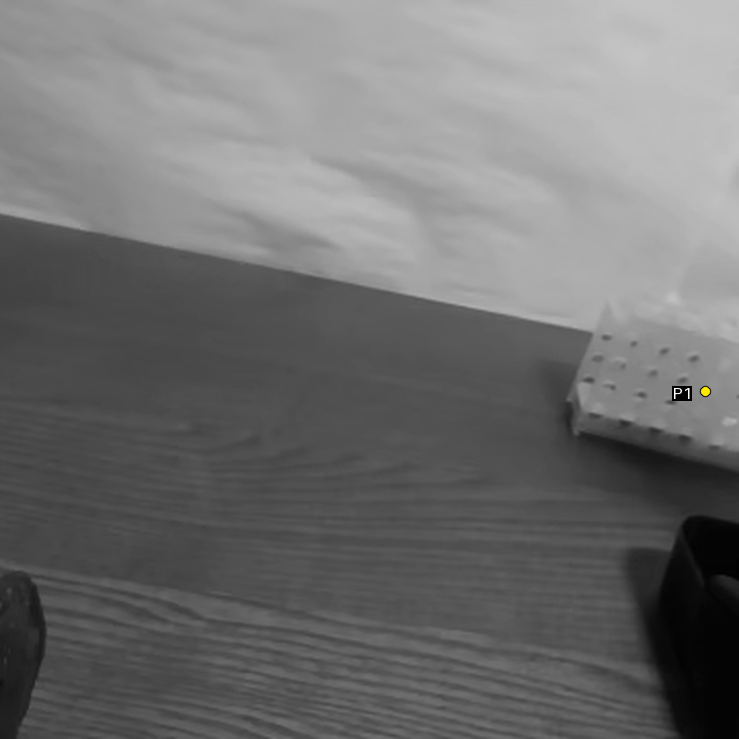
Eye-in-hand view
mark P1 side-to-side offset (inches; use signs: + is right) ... +8.6
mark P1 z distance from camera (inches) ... 18.2
